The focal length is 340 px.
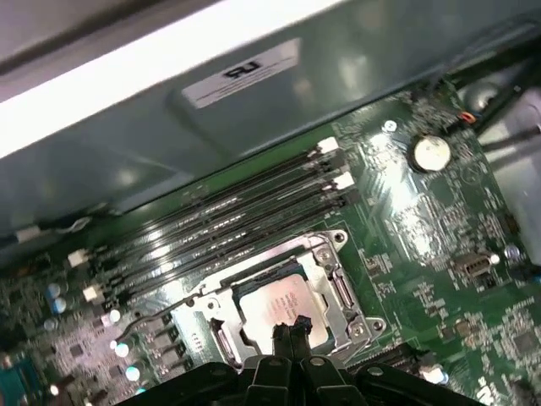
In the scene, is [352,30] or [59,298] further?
[59,298]

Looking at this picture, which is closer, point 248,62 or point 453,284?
point 248,62

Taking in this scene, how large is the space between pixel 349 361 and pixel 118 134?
0.576ft

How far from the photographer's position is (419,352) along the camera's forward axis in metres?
0.18

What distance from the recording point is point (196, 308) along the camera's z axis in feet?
0.65

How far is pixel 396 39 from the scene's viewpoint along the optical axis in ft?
0.36

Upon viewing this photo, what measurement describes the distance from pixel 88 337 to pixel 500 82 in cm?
29.8

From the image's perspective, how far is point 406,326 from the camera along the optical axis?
0.640 ft

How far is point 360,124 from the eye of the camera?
194 mm

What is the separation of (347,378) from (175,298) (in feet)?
0.41

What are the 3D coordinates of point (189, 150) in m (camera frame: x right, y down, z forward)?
(-0.032, -0.023, 0.134)

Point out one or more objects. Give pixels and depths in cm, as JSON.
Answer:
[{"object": "motherboard", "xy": [406, 254], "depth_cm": 19.5}, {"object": "processor socket", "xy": [335, 296], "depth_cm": 19.0}]

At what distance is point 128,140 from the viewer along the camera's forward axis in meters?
0.10

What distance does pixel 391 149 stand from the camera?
0.636 ft

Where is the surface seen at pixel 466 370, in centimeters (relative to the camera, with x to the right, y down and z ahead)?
(11.6, 9.6, 19.5)

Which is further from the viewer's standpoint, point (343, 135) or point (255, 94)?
point (343, 135)

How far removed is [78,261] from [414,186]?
193mm

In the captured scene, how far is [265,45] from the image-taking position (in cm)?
7.3
